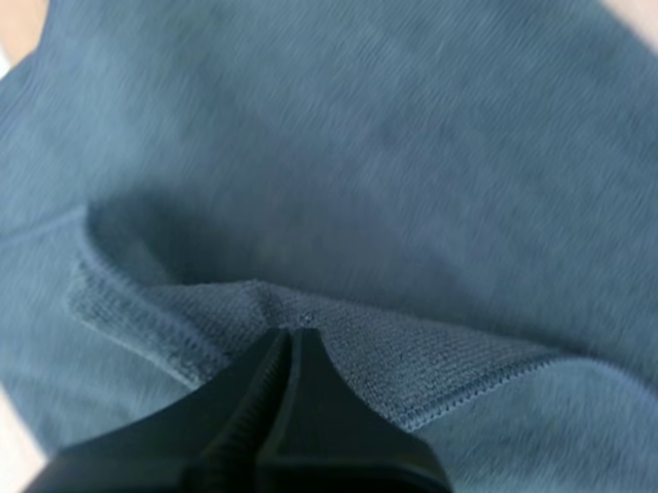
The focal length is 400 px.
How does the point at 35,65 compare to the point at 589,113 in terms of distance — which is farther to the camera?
the point at 35,65

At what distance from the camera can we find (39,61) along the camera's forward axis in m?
0.189

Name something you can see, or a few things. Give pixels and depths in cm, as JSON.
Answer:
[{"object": "towel", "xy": [392, 153], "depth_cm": 16.2}]

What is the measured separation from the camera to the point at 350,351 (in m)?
0.131

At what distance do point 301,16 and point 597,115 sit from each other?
124mm

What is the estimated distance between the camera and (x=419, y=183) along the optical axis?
0.531 ft

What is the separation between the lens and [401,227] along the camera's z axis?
0.166 metres

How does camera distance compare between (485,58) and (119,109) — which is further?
(119,109)

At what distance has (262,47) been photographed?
0.550 feet

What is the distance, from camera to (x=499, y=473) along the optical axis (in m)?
0.162

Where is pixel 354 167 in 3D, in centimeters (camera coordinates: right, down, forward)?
(0.7, -3.1, 16.5)

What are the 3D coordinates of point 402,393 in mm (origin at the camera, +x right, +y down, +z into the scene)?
(21, 47, 124)

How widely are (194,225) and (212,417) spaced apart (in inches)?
4.99

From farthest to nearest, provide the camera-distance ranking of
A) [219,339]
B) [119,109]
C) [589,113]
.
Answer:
1. [119,109]
2. [589,113]
3. [219,339]

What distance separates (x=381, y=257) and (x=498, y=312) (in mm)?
53

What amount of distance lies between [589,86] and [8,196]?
265 millimetres

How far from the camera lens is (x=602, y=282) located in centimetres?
15.4

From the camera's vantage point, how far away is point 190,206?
17.9 centimetres
